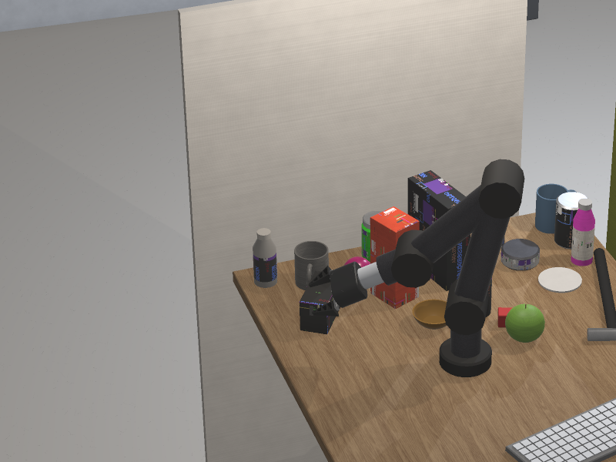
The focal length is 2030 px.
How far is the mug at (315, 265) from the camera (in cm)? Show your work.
Real span ≈ 7.2 cm
Edges: (295, 265), (328, 265)
Apparent span = 328 - 295 = 33 px
Distance = focal length * real span / apparent span = 2030 * 7.2 / 33 = 442.9 cm
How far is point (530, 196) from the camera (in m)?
6.48
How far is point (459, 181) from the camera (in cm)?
495.8
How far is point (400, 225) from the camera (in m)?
4.28
